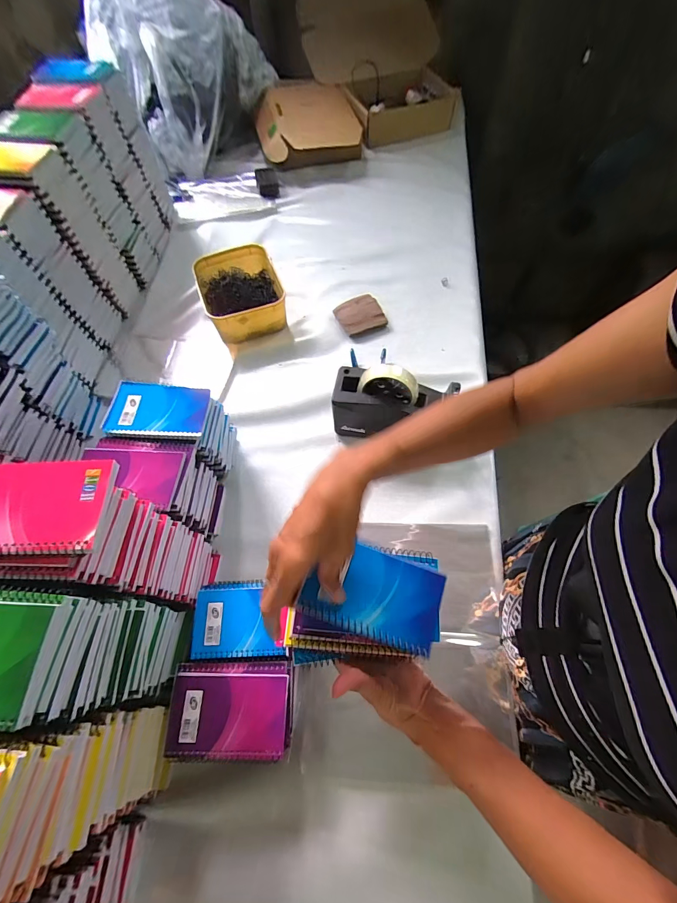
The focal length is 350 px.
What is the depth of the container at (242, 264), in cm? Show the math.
Edge pixels: (228, 249), (257, 339)
Actual span ≈ 19.9 cm
Span in pixels = √((257 - 228)² + (339 - 249)²) = 95 px
Depth = focal length · actual span / span in pixels = 350 · 19.9 / 95 = 73.3 cm
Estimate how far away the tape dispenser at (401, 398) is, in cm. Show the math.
Edge pixels: (331, 400), (460, 390)
Actual span ≈ 21.2 cm
Span in pixels = √((460 - 331)² + (400 - 390)²) = 129 px
Depth = focal length · actual span / span in pixels = 350 · 21.2 / 129 = 57.5 cm
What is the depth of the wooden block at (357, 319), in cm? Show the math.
Edge pixels: (339, 326), (382, 308)
Actual span ≈ 9.6 cm
Span in pixels = √((382 - 339)² + (326 - 308)²) = 47 px
Depth = focal length · actual span / span in pixels = 350 · 9.6 / 47 = 71.5 cm
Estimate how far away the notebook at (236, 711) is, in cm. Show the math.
Edge pixels: (168, 711), (291, 711)
Actual span ≈ 14.0 cm
Span in pixels = 291 - 168 = 123 px
Depth = focal length · actual span / span in pixels = 350 · 14.0 / 123 = 39.8 cm
